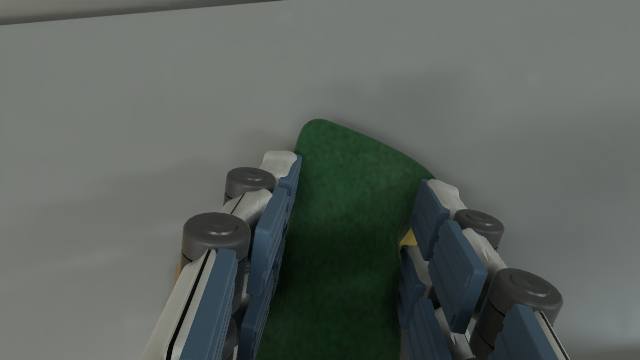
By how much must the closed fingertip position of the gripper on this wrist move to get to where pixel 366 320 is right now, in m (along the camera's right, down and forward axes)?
(0.006, 0.025, 0.002)

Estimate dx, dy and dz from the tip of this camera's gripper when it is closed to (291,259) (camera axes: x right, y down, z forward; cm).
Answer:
(-2.0, 0.5, 0.7)

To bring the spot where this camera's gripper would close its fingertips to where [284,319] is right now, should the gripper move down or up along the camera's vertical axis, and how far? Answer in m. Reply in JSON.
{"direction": "down", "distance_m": 0.024}

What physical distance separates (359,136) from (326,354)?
8.1 cm

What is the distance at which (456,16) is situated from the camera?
0.22 m

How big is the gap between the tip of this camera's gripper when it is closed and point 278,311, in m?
0.03

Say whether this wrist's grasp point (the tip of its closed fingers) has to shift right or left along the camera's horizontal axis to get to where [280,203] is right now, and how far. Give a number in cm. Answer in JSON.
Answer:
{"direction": "left", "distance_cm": 2.1}

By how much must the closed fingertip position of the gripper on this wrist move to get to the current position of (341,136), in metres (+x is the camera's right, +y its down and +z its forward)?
(-0.002, -0.041, 0.020)

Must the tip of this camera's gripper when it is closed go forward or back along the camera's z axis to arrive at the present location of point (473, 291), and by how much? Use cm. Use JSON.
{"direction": "back", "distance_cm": 4.5}

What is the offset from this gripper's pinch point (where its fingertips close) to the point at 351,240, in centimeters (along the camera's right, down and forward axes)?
(0.1, -0.2, 0.8)

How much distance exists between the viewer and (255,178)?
124 mm

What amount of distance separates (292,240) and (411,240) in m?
0.05

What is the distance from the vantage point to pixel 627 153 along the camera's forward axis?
206 mm

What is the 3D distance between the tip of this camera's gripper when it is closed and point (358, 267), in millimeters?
11

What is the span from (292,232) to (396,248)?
3.9cm

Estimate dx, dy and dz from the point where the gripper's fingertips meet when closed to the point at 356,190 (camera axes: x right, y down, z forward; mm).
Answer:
(4, -20, 14)

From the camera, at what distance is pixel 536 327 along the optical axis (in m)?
0.08

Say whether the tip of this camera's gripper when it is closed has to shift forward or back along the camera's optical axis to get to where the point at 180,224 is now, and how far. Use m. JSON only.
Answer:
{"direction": "forward", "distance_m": 0.038}

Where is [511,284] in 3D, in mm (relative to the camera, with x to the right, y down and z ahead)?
(43, 23, 95)

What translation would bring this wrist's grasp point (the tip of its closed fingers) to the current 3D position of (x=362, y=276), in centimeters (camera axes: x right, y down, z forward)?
(0.5, 1.1, 0.5)
